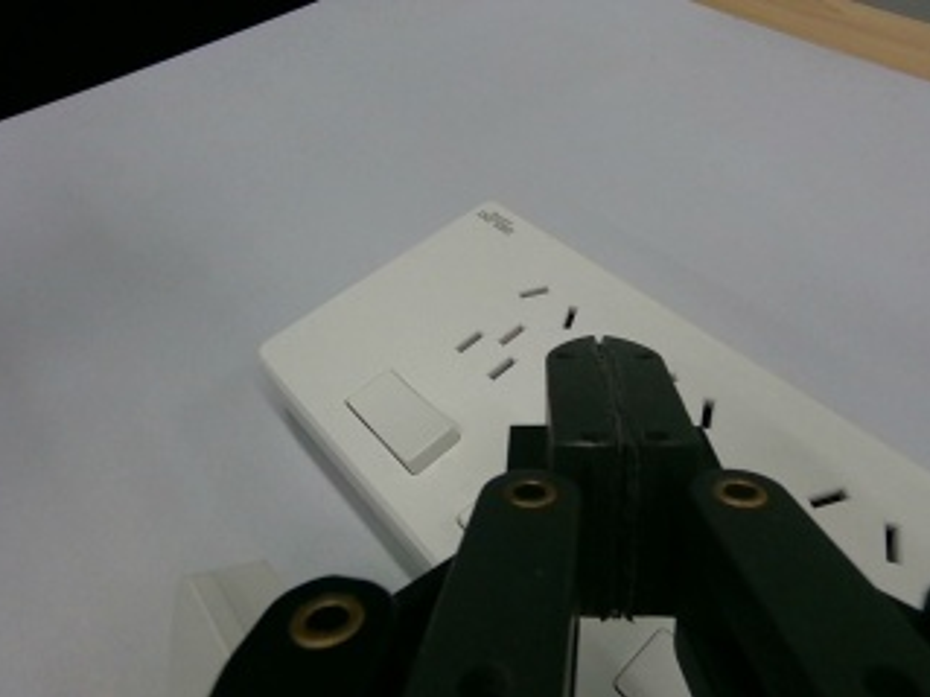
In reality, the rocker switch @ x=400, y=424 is 1.4 centimeters wide.
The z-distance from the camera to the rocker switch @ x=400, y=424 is 14.7 centimeters.
